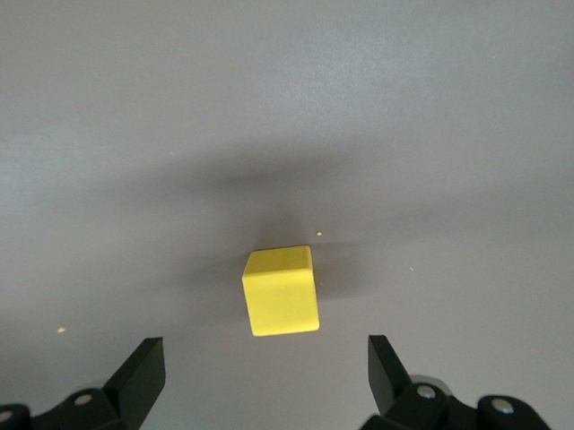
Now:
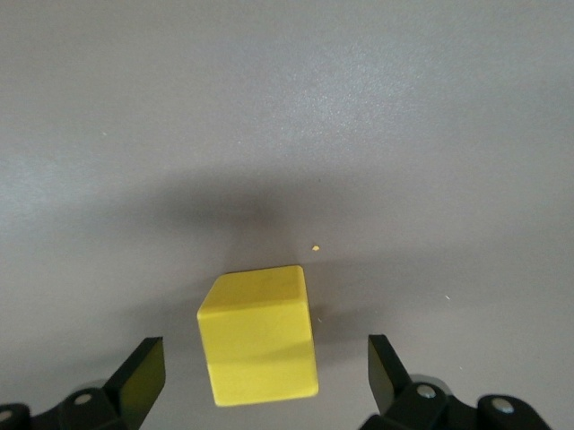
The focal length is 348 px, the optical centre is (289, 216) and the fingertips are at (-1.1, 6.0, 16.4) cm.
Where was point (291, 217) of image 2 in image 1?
[300, 205]
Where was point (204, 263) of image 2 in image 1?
[237, 240]
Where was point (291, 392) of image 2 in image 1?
[302, 327]
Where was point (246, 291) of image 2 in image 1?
[271, 263]
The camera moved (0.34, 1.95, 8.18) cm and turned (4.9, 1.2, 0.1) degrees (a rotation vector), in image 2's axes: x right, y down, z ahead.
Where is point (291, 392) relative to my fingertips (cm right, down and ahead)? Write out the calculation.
Match in image 1: (302, 327)
Lens distortion: small
With the camera's turn undone = (302, 327) rotated by (-4.9, -1.2, -0.1) degrees = (295, 361)
Parallax in y = 361 - 392 = -31 px
Pixels from centre = 361 - 216 = 145 px
Depth = (focal length × move down - pixels from centre × move ahead) / parallax = (348 × 1.95 - 145 × 8.18) / (-31) = (678.6 - 1186.1) / (-31) = -507.5 / (-31) = 16.4 cm
Right of the camera = (x - centre x) × depth / focal length = (291 - 289) × 16.4 / 348 = 0.1 cm
Down from the camera = (y - centre y) × depth / focal length = (392 - 216) × 16.4 / 348 = 8.3 cm
From the fingertips = (right, down, depth) - fingertips = (0.1, 8.3, 16.4) - (-1.1, 6.0, 16.4) = (1.2, 2.3, 0.0) cm
Between the fingers? no
